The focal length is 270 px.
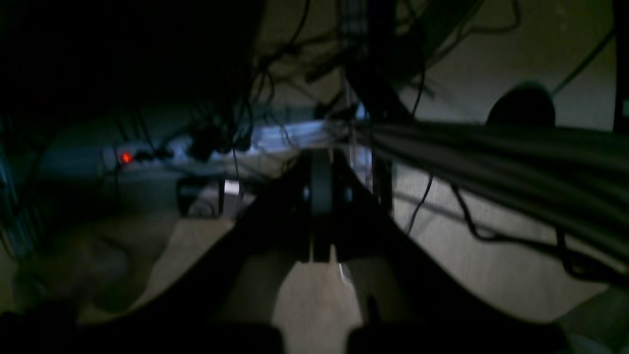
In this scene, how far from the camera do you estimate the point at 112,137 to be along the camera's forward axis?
19.17 inches

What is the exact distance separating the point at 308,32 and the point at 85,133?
1.463 feet

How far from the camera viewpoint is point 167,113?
1.604 feet

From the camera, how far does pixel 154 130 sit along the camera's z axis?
1.619 feet

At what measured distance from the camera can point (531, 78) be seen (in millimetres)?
573

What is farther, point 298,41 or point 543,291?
point 543,291

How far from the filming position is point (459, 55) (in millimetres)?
539

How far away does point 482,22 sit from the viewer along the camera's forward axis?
528mm

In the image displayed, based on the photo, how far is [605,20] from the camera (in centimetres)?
56.2

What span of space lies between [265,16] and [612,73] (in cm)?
77.8

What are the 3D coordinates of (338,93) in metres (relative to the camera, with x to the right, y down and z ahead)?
(0.036, -0.168, 0.522)

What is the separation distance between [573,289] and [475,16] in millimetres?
756

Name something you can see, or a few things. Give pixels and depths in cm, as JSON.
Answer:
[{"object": "red light", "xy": [126, 157], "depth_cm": 49.8}]

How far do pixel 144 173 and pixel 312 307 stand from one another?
0.485 m

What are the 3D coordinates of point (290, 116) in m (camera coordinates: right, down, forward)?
(-0.057, -0.124, 0.521)

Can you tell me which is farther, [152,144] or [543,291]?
[543,291]

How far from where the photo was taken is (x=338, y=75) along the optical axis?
51.3cm
